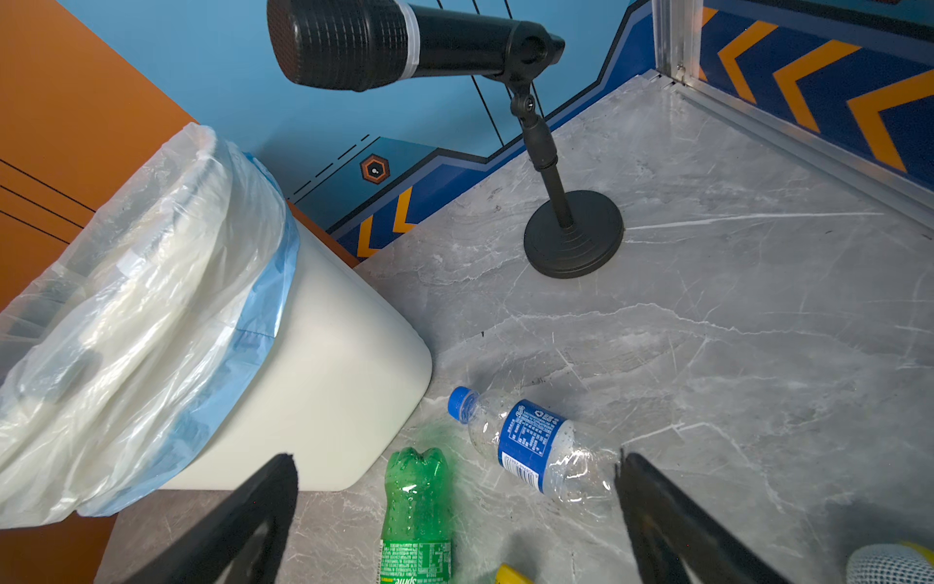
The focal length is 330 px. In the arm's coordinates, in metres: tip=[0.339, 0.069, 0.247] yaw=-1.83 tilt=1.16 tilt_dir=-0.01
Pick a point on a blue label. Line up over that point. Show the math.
Blue label: pixel (530, 428)
Going straight down, the gripper lands at: (595, 509)
Error right in the picture ≈ -0.031 m
Error up in the picture ≈ 0.050 m
Picture right, in the arm's axes = (cos(yaw), sin(yaw)) = (cos(-1.83), sin(-1.83)) = (-0.256, -0.967)
Picture up, in the arm's axes = (-sin(yaw), cos(yaw)) = (0.967, -0.256)
Move = error right × picture right + error up × picture up = -0.031 × (-0.256, -0.967) + 0.050 × (0.967, -0.256) = (0.056, 0.017) m
New position = tip + move = (0.339, 0.069) + (0.056, 0.017) = (0.395, 0.086) m
Length of the move = √(0.056² + 0.017²) = 0.059 m
Already lined up (within 0.02 m)? 0.059 ≥ 0.02, so no
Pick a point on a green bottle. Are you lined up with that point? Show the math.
Green bottle: pixel (416, 526)
Going straight down, the gripper lands at: (595, 509)
Error right in the picture ≈ -0.140 m
Error up in the picture ≈ -0.008 m
Picture right, in the arm's axes = (cos(yaw), sin(yaw)) = (cos(-1.83), sin(-1.83)) = (-0.256, -0.967)
Picture up, in the arm's axes = (-sin(yaw), cos(yaw)) = (0.967, -0.256)
Move = error right × picture right + error up × picture up = -0.140 × (-0.256, -0.967) + (-0.008) × (0.967, -0.256) = (0.028, 0.137) m
New position = tip + move = (0.339, 0.069) + (0.028, 0.137) = (0.367, 0.206) m
Length of the move = √(0.028² + 0.137²) = 0.140 m
Lined up (within 0.02 m)? 0.140 ≥ 0.02, so no
